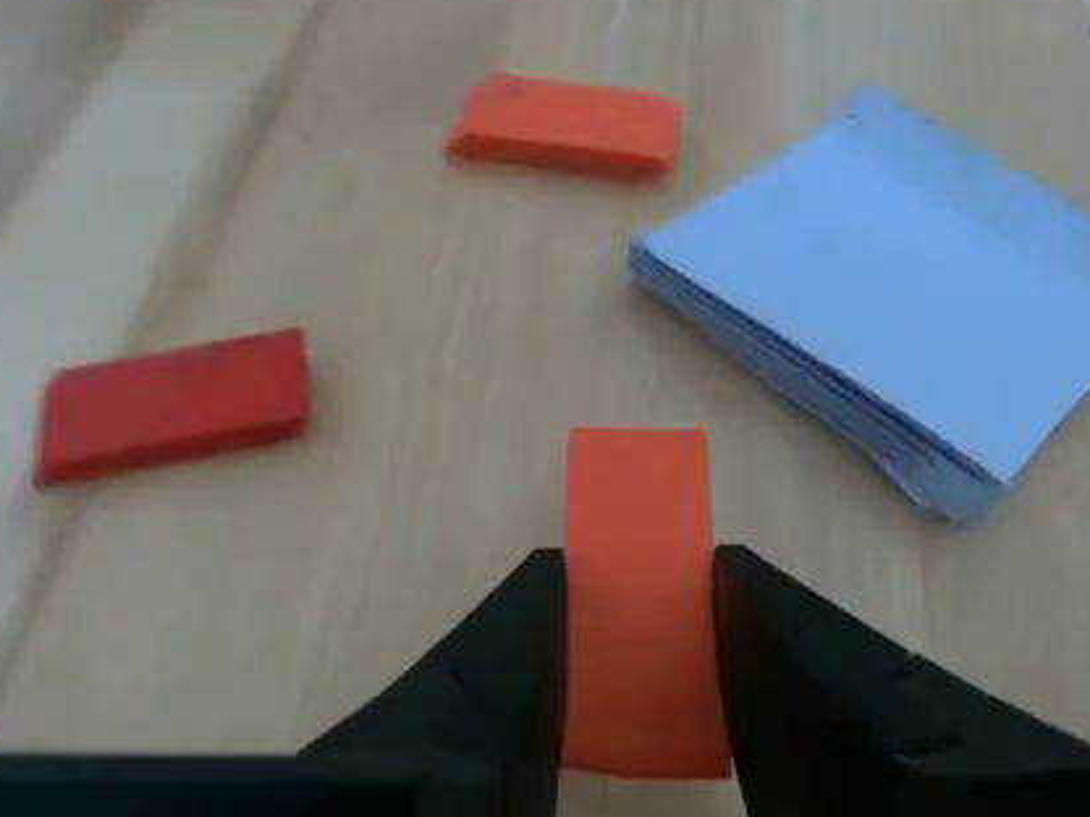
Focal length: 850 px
What is the true length of the red flat block located at (174,404), not its size in pixels? No need to be exact. Tell me briefly. Answer: Approximately 47 mm.
I'd like the distance from the camera to the red flat block located at (174,404). No need to be exact. Tell me briefly. Answer: Somewhere near 148 mm.
Give me the direct distance from the small flat orange block located at (640,598) to the red flat block located at (174,404). No need to be exact. Answer in a sentence. Answer: It's about 92 mm.
